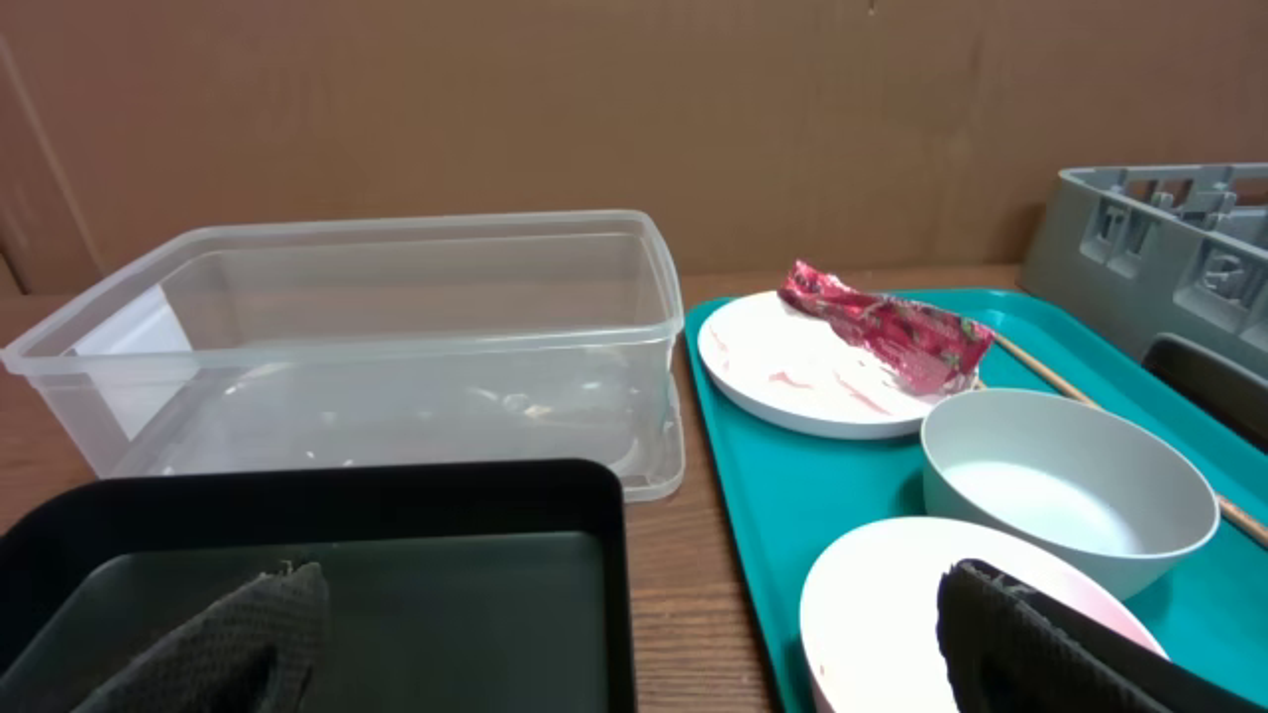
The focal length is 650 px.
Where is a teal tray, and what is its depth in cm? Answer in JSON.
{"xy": [813, 486], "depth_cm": 35.7}
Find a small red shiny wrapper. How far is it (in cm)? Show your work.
Position in the image: (932, 343)
Opposite edges: (789, 304), (975, 367)
Size in the image = sqrt((975 - 789)**2 + (367 - 304)**2) = 196 px
True size ~ 12.1 cm
Distance = focal length * true size / size in the image = 650 * 12.1 / 196 = 40.1 cm
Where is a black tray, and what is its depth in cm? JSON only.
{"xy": [468, 553], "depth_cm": 31.8}
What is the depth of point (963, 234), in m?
0.628
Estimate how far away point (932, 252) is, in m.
0.636
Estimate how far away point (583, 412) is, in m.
0.317
